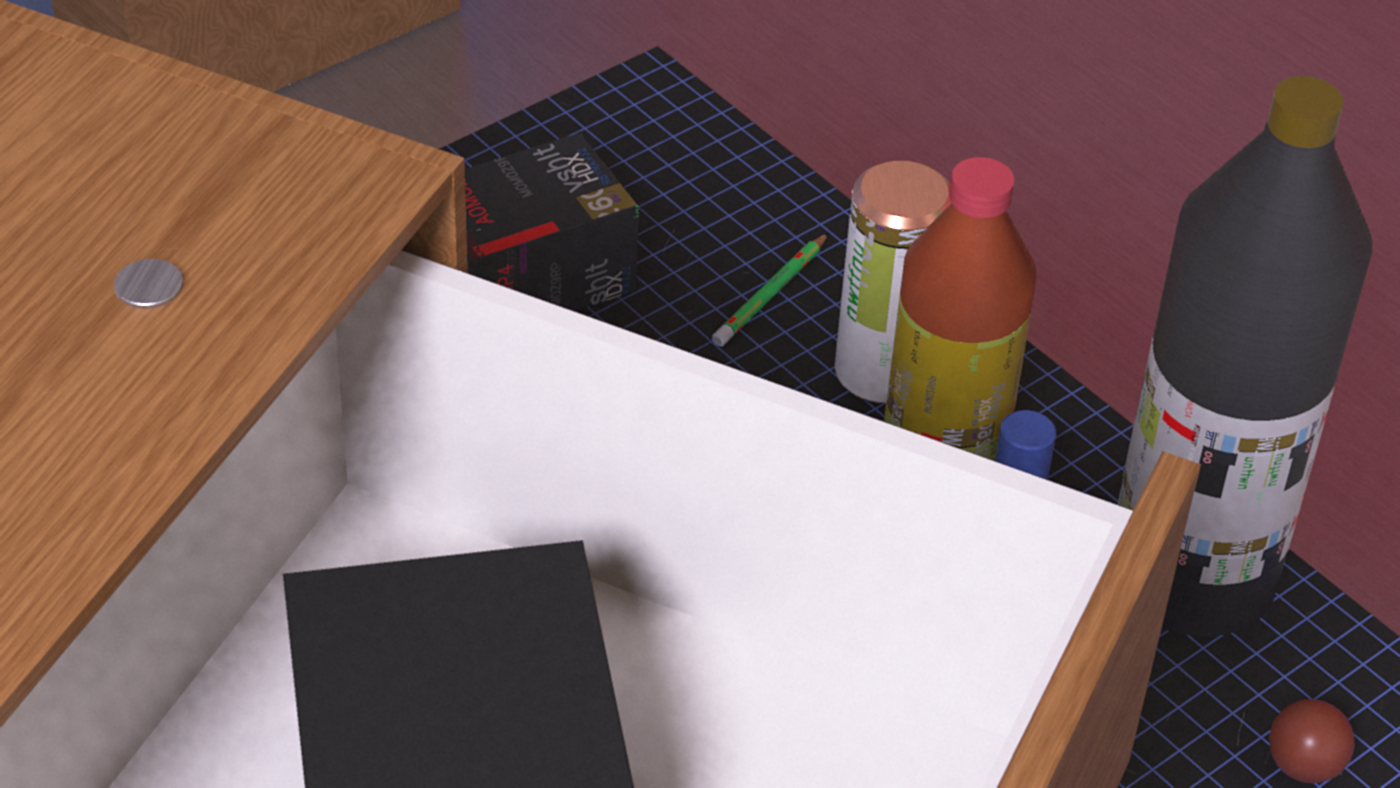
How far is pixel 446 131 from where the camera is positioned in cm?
299.6

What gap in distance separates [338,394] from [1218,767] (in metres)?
0.555

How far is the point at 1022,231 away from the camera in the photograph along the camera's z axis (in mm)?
2915

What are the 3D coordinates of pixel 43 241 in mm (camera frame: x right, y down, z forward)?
(-203, -47, 849)

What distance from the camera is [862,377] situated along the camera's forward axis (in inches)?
58.10

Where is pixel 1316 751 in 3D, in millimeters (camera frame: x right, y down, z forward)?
(290, 168, 1292)

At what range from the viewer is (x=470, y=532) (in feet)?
3.202

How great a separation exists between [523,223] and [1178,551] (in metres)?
0.706

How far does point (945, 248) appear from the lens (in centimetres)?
133.9

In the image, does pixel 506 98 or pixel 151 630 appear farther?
pixel 506 98

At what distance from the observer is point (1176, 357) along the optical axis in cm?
127.4

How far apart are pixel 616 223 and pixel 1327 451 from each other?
1.378m

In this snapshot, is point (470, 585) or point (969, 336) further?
point (969, 336)

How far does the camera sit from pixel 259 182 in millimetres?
873

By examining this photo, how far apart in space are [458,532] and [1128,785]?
1.531 feet

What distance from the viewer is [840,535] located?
89.1 cm

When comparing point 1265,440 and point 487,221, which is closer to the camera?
point 1265,440
